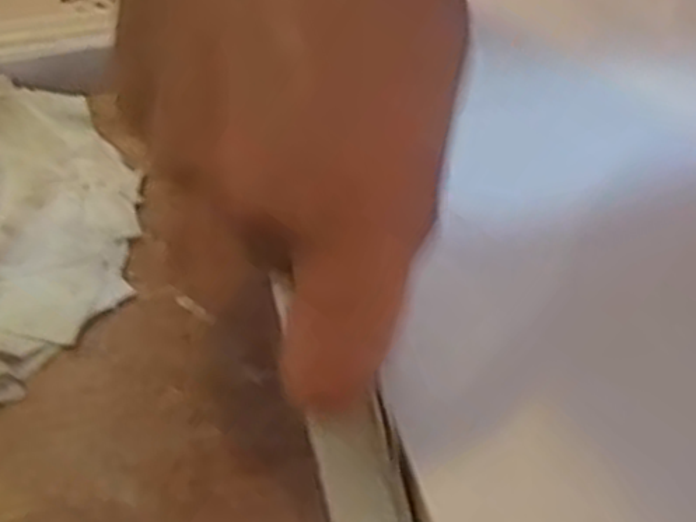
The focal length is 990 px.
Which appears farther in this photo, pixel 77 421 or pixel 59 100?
pixel 59 100

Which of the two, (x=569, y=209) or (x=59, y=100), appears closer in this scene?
(x=569, y=209)

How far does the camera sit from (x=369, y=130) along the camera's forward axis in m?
0.215

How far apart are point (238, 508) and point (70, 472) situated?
0.144 ft

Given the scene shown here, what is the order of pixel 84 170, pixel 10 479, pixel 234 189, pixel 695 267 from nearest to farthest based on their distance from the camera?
pixel 234 189 → pixel 10 479 → pixel 695 267 → pixel 84 170

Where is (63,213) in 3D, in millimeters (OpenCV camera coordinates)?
(-91, -16, 310)

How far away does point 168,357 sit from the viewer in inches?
10.89

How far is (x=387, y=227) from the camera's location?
219mm

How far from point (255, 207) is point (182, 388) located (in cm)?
7.7

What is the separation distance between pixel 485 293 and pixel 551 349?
0.021 m

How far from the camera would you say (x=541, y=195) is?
0.290 m

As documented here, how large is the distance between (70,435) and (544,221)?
0.141 m

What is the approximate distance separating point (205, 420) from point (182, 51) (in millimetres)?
101

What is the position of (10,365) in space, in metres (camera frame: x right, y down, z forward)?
(-0.093, 0.029, 0.262)

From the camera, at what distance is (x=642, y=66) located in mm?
350

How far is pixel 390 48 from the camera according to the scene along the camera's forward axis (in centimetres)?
21.5

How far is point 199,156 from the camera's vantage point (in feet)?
0.708

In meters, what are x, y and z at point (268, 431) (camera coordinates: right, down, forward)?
(-0.021, 0.045, 0.260)

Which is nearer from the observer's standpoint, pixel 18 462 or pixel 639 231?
pixel 18 462

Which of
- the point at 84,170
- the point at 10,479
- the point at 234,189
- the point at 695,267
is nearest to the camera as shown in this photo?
the point at 234,189

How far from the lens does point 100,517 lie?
23.5 cm

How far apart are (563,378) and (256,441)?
0.078 m

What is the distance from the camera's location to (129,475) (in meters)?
0.245
